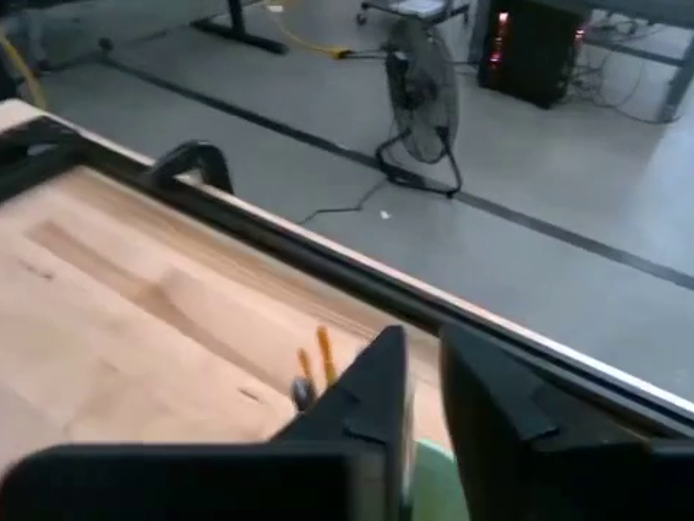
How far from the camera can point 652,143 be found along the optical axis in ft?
7.327

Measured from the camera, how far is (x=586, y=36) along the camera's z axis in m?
2.365

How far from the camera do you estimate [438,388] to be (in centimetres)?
31.6

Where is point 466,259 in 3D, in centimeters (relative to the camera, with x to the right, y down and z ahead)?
(41.8, -0.3, 162.2)

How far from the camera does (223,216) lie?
428 mm

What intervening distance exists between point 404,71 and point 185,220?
154.4 centimetres

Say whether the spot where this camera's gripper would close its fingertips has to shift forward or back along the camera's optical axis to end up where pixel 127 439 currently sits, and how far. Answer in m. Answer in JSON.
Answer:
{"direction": "forward", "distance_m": 0.185}

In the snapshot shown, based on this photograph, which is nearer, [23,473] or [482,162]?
[23,473]

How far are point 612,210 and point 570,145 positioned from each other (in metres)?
0.503

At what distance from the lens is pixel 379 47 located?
303.4 centimetres

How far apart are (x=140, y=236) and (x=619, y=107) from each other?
279.8cm

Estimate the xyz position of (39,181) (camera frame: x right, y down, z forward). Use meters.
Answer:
(-0.294, -0.076, 0.477)

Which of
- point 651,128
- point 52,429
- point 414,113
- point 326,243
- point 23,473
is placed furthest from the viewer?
point 651,128

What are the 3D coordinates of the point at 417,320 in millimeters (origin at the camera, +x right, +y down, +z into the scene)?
(54, 45, 354)

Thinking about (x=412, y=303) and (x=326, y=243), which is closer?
(x=412, y=303)

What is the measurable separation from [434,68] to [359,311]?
1530mm

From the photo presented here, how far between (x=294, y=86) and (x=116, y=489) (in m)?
2.749

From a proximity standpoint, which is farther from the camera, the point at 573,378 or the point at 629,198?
the point at 629,198

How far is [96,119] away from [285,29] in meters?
1.486

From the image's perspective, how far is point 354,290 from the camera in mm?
373

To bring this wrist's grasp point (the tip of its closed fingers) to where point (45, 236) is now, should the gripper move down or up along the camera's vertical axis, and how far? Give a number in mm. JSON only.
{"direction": "up", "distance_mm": 39}

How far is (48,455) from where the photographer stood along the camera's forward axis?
0.037m

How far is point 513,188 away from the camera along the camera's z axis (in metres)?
1.942

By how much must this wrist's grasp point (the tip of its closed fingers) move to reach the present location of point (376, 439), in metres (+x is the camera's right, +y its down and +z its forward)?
(-0.016, 0.004, -0.049)

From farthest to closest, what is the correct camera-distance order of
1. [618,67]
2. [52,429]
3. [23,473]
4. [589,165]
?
[618,67], [589,165], [52,429], [23,473]

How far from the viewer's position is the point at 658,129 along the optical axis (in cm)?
233.2

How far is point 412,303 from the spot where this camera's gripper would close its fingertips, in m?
0.247
